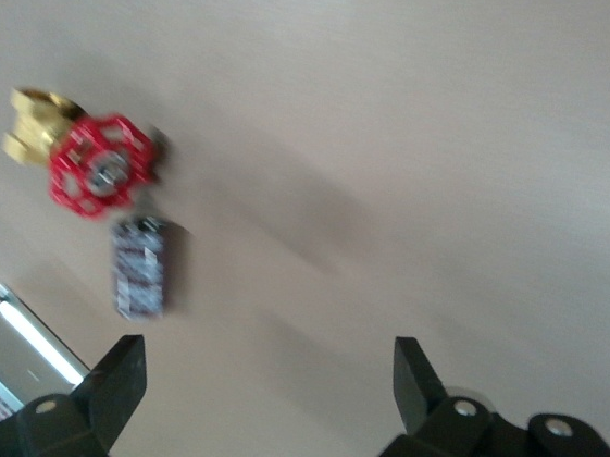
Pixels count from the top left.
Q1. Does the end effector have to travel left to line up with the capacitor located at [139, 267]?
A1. Yep

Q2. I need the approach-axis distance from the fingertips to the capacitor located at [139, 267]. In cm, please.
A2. 4.7 cm

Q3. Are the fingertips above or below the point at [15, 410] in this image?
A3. Above

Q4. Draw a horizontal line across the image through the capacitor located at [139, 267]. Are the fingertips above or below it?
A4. Below

